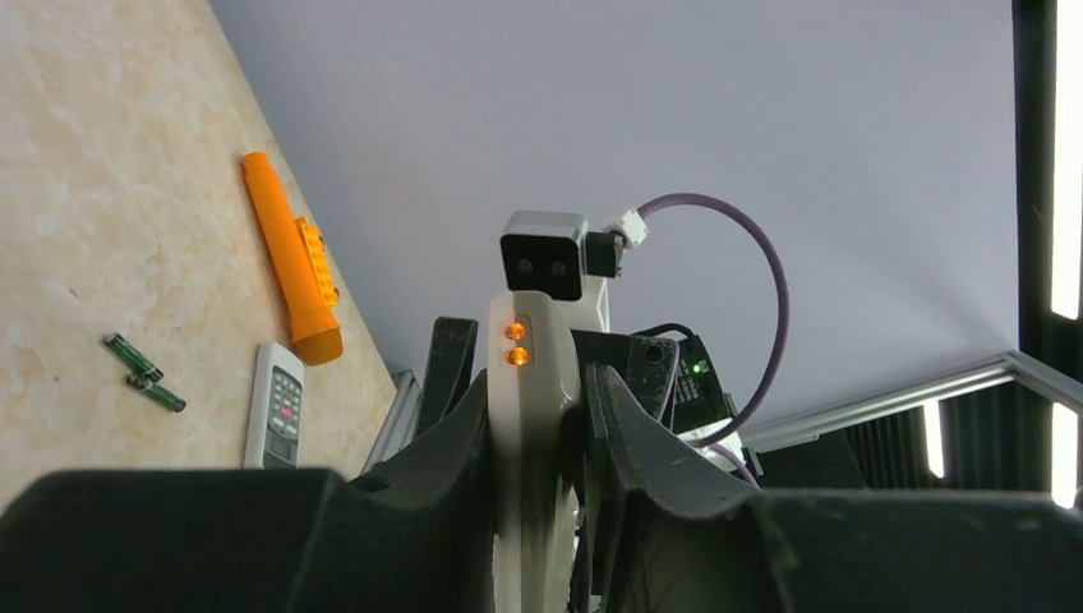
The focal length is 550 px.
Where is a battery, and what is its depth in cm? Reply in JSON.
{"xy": [114, 341], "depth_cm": 36.3}
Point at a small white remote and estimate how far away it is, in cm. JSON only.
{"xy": [272, 447], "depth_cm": 47.2}
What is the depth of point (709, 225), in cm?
78.7
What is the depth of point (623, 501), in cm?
7.8
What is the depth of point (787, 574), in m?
0.036
